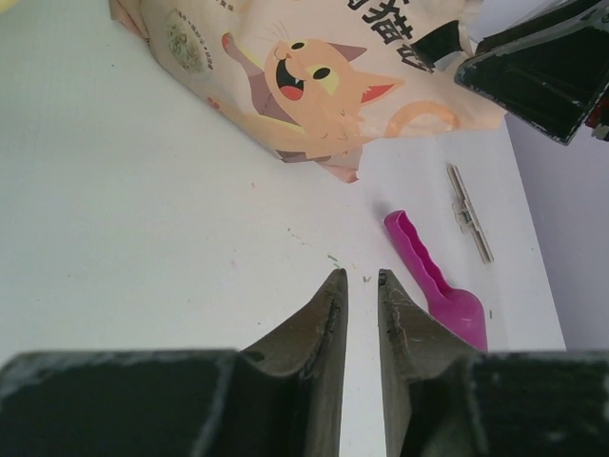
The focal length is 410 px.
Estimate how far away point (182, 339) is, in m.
0.28
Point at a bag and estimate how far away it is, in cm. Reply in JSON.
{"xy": [306, 67], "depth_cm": 27.8}
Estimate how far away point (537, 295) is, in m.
0.66
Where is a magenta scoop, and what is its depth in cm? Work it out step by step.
Location: (455, 307)
Endpoints: (384, 222), (486, 345)
Span in pixels = sqrt((486 - 384)^2 + (345 - 222)^2) = 160 px
True span ≈ 18.7 cm
Distance from the camera = focal length * true span / span in pixels = 410 * 18.7 / 160 = 47.9 cm
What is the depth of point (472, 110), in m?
0.29
